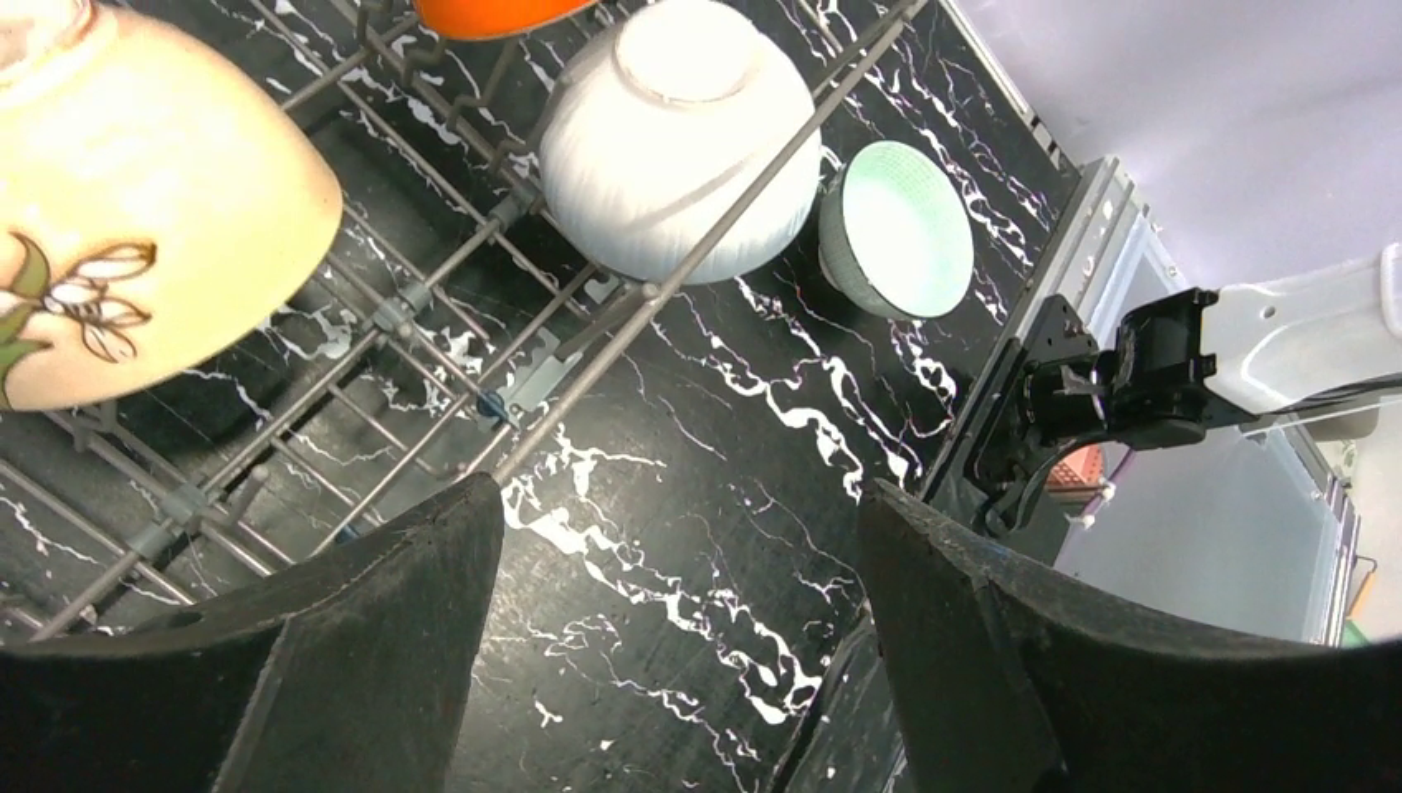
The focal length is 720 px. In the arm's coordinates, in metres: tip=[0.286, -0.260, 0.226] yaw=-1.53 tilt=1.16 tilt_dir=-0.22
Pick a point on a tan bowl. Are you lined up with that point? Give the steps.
Tan bowl: at (172, 190)
Going straight down, the gripper lands at: (446, 525)
Gap right in the picture ≈ -0.101 m
Gap up in the picture ≈ 0.071 m
Picture right, in the arm's axes = (cos(yaw), sin(yaw)) = (cos(-1.53), sin(-1.53)) = (0.041, -0.999)
Picture up, in the arm's axes = (-sin(yaw), cos(yaw)) = (0.999, 0.041)
Move = gap right · picture right + gap up · picture up = -0.101 · (0.041, -0.999) + 0.071 · (0.999, 0.041) = (0.067, 0.104) m
Goal = tip + move = (0.286, -0.260) + (0.067, 0.104) = (0.353, -0.156) m
Distance to move = √(0.067² + 0.104²) = 0.124 m
Lined up (within 0.02 m)? 0.124 ≥ 0.02, so no
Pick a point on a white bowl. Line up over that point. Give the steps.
White bowl: at (893, 218)
Going straight down, the gripper lands at: (446, 525)
Gap right in the picture ≈ 0.260 m
Gap up in the picture ≈ 0.202 m
Picture right, in the arm's axes = (cos(yaw), sin(yaw)) = (cos(-1.53), sin(-1.53)) = (0.041, -0.999)
Picture up, in the arm's axes = (-sin(yaw), cos(yaw)) = (0.999, 0.041)
Move = gap right · picture right + gap up · picture up = 0.260 · (0.041, -0.999) + 0.202 · (0.999, 0.041) = (0.212, -0.251) m
Goal = tip + move = (0.286, -0.260) + (0.212, -0.251) = (0.498, -0.511) m
Distance to move = √(0.212² + (-0.251)²) = 0.329 m
Lined up before moving (within 0.02 m)? 0.329 ≥ 0.02, so no
